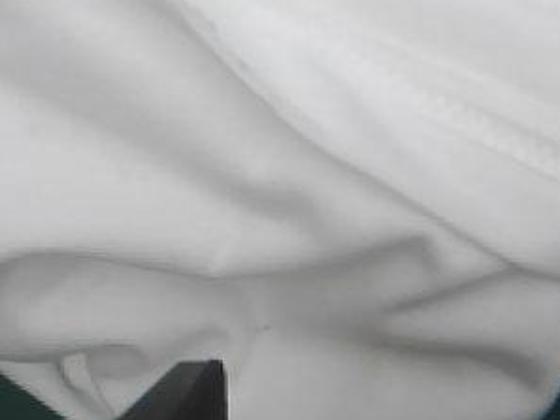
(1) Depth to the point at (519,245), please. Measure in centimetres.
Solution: Somewhere near 16.0cm.
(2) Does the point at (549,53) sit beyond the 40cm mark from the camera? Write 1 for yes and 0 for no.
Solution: 0
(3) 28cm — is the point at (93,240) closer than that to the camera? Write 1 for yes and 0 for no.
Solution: 1
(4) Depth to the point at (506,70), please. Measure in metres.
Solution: It's 0.164m away.
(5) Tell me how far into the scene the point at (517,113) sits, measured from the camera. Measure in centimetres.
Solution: Approximately 16.3cm.
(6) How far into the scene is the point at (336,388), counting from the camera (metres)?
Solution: 0.188m or so.
